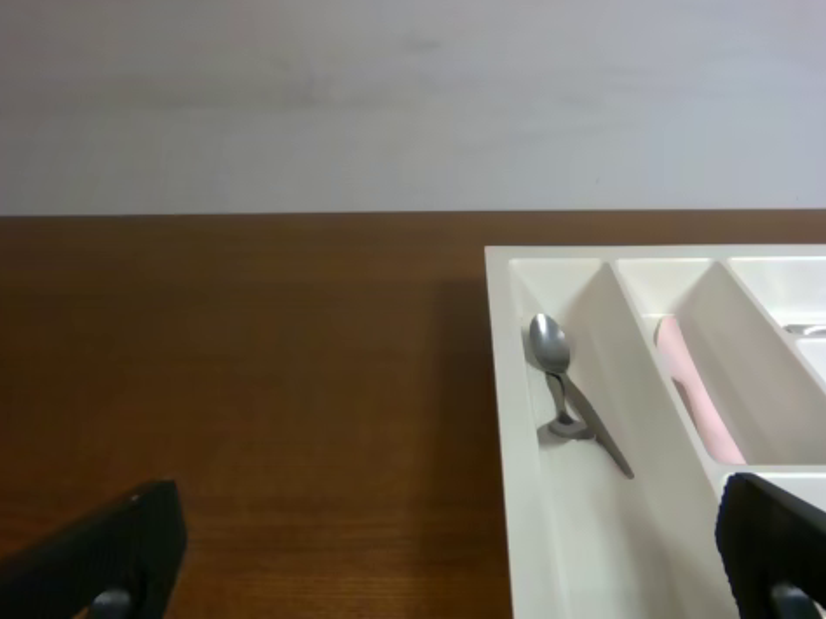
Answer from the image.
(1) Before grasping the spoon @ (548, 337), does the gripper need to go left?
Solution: No
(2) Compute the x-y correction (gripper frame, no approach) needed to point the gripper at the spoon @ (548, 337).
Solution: 2.5 inches to the right and 4.6 inches down
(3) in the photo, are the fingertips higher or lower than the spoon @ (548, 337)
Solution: Lower
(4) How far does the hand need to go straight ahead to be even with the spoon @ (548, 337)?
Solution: 10.5 inches
